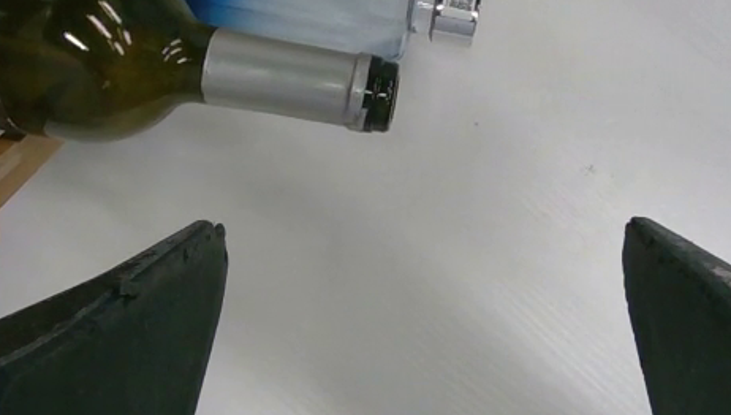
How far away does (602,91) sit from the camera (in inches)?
15.81

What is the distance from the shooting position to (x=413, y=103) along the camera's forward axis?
16.00 inches

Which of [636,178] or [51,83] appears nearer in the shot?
[51,83]

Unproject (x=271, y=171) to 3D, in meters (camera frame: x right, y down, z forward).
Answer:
(-0.054, -0.021, 0.404)

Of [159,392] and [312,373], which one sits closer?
[159,392]

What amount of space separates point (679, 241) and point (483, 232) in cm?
27.0

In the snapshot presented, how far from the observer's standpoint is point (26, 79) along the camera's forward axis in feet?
0.787

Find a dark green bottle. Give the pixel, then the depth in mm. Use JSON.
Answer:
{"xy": [97, 41], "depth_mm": 240}

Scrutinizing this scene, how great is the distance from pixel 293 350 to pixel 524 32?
9.12 inches

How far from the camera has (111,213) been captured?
40.5 centimetres

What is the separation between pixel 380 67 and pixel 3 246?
0.272 metres

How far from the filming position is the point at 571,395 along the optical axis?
37.9 centimetres

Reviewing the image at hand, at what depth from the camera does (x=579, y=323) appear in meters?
0.383

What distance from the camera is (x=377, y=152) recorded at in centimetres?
40.3

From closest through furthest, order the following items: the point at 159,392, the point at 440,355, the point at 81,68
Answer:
the point at 159,392
the point at 81,68
the point at 440,355

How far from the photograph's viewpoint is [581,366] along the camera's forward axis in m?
0.380

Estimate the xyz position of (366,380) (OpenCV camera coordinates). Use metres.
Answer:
(0.001, 0.094, 0.385)

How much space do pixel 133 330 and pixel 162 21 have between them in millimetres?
168
